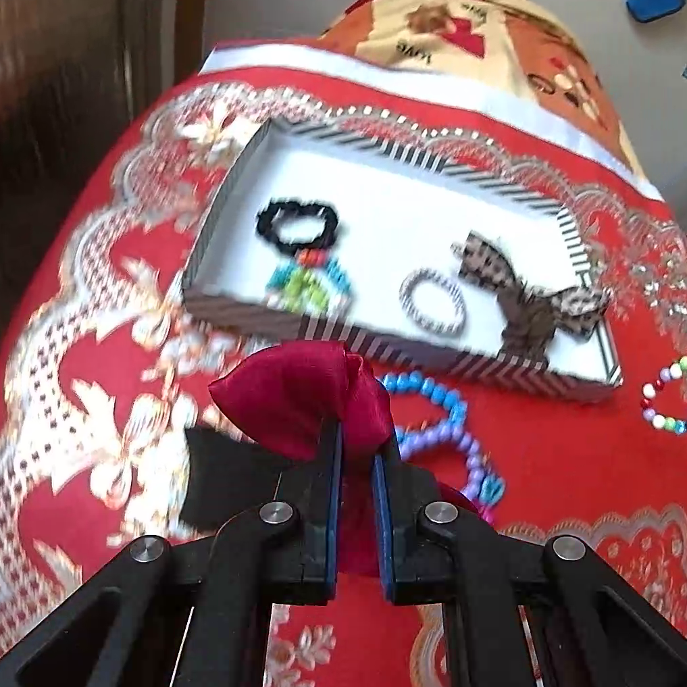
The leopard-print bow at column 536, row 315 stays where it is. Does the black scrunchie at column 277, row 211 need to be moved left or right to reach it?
Right
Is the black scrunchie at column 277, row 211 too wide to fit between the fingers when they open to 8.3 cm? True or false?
False
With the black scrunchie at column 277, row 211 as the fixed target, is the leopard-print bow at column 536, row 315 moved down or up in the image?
Up
